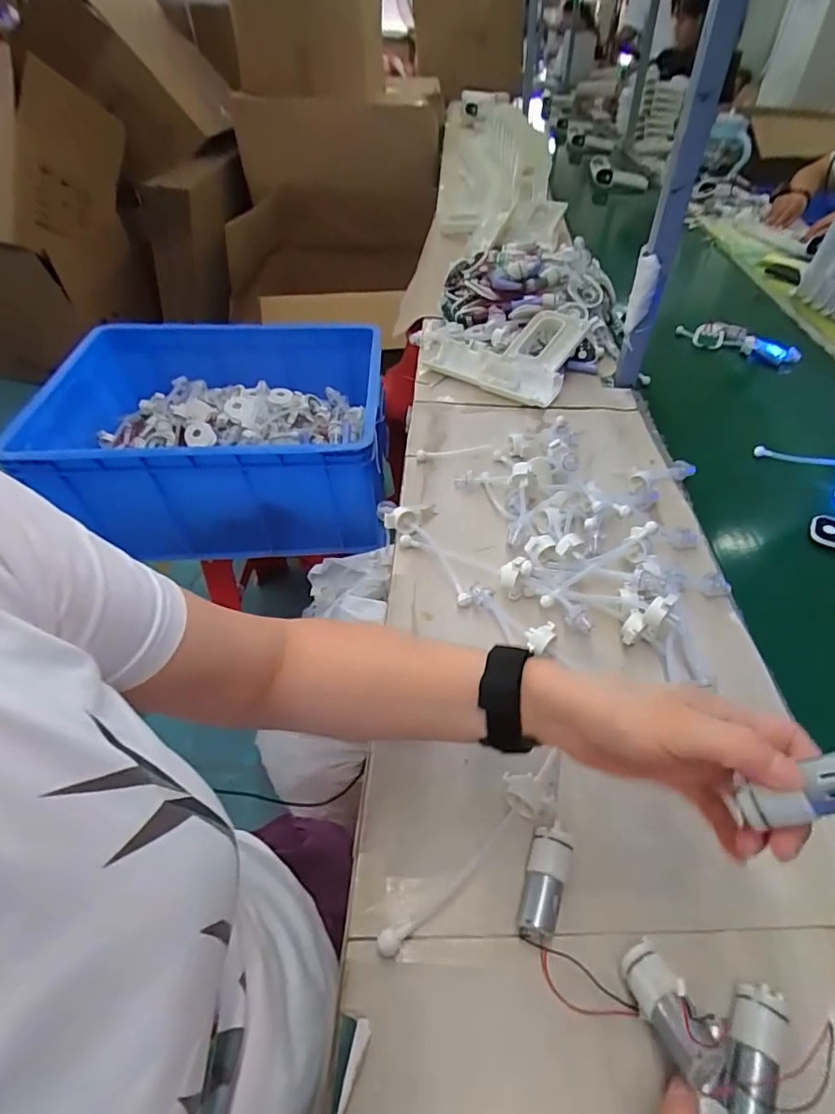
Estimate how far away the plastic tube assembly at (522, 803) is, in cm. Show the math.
Edges: (376, 938), (557, 789)
Real size ≈ 15.7 cm
Apparent size = √((557 − 376)² + (938 − 789)²) = 234 px
Focal length ≈ 520 px
Distance from the camera = focal length × real size / apparent size = 520 × 15.7 / 234 = 34.9 cm
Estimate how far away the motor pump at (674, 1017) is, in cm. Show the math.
Edges: (620, 964), (721, 1107)
Real size ≈ 9.7 cm
Apparent size = √((721 − 620)² + (1107 − 964)²) = 175 px
Distance from the camera = focal length × real size / apparent size = 520 × 9.7 / 175 = 28.8 cm
